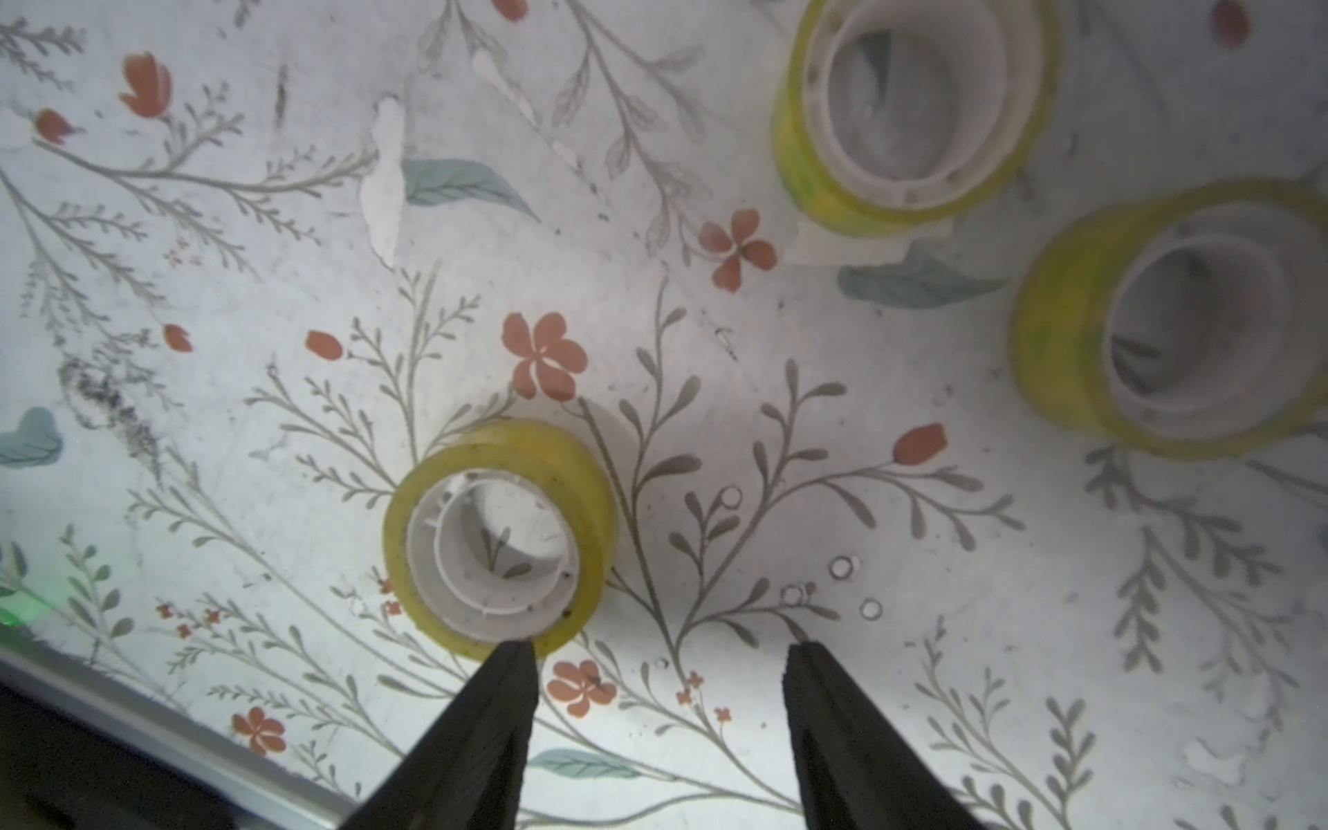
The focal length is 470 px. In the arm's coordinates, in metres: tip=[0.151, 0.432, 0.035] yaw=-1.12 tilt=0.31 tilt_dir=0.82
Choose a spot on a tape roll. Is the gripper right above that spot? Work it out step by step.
Tape roll: at (486, 583)
Going straight down, the gripper lands at: (668, 620)
Gap right in the picture ≈ -0.040 m
Gap up in the picture ≈ 0.012 m
Picture right, in the arm's axes = (cos(yaw), sin(yaw)) = (cos(-1.12), sin(-1.12)) = (0.436, -0.900)
Picture up, in the arm's axes = (-sin(yaw), cos(yaw)) = (0.900, 0.436)
Move = gap right × picture right + gap up × picture up = -0.040 × (0.436, -0.900) + 0.012 × (0.900, 0.436) = (-0.007, 0.041) m
New position = tip + move = (0.151, 0.432) + (-0.007, 0.041) = (0.144, 0.473) m
Distance to move = √((-0.007)² + 0.041²) = 0.042 m
Lined up (within 0.02 m)? 0.042 ≥ 0.02, so no
